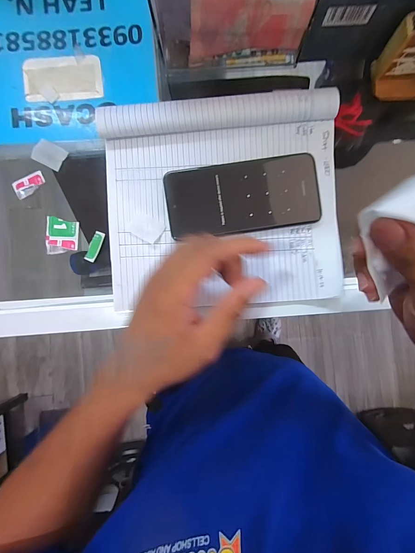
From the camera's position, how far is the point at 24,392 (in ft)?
4.62

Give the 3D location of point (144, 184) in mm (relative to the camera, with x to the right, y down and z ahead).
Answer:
(-68, -101, 308)

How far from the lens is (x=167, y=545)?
0.530 feet

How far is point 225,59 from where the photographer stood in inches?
12.00

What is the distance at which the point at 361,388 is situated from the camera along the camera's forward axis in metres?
1.32

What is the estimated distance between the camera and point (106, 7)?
1.068ft

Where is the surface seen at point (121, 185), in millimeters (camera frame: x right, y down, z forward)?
(-92, -98, 306)

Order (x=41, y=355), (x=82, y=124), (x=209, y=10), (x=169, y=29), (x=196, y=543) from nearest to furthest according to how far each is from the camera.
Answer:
1. (x=196, y=543)
2. (x=209, y=10)
3. (x=169, y=29)
4. (x=82, y=124)
5. (x=41, y=355)

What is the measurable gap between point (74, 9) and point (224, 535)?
0.51 metres

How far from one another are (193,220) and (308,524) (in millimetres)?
261

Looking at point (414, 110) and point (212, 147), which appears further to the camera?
point (414, 110)

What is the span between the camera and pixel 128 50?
324 mm

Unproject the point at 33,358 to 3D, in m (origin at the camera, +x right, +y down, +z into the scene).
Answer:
(-0.851, 0.404, 1.400)

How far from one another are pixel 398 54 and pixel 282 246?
8.72 inches

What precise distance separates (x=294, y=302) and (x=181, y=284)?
15.9 cm

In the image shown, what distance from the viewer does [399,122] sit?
0.38m

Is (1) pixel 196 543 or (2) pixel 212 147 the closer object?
(1) pixel 196 543

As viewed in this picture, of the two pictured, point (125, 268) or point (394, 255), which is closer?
point (394, 255)

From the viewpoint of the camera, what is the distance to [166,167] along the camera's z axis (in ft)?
1.01

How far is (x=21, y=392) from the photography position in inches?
55.71

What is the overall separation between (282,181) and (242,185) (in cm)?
4.4

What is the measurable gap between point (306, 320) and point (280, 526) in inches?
51.08

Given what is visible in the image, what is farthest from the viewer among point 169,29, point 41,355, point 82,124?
point 41,355
